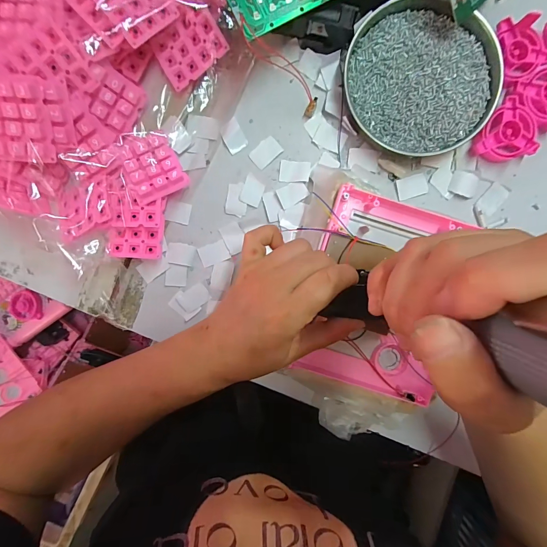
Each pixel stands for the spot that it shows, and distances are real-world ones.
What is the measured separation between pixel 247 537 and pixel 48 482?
0.162 meters

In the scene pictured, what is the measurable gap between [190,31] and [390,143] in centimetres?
20.4

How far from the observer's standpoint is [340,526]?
198 millimetres

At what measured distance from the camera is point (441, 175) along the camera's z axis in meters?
0.310

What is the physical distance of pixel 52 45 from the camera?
0.235 meters

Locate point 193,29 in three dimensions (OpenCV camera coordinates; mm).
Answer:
(-70, -209, 270)

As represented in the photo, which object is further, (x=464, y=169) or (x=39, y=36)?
(x=464, y=169)

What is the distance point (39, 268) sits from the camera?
292 mm

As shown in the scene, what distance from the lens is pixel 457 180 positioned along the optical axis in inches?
12.20

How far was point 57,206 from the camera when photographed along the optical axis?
0.280 metres

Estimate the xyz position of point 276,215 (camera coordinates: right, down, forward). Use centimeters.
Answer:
(0.2, -5.7, 30.6)

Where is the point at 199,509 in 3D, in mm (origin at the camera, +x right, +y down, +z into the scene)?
(-48, 151, 195)

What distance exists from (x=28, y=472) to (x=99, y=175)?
24.1cm

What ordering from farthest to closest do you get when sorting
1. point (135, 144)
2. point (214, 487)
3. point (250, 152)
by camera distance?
point (250, 152) > point (135, 144) > point (214, 487)

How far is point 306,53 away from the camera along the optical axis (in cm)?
29.9

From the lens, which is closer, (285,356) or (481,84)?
(285,356)

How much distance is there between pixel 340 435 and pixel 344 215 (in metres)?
0.198

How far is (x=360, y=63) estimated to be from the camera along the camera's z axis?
11.47 inches

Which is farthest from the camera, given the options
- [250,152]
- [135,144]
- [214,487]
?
[250,152]

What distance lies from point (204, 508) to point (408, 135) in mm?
344

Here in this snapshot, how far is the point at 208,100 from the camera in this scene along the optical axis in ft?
0.966

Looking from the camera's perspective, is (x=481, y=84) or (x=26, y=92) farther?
(x=481, y=84)

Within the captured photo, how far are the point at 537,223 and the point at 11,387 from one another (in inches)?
28.88
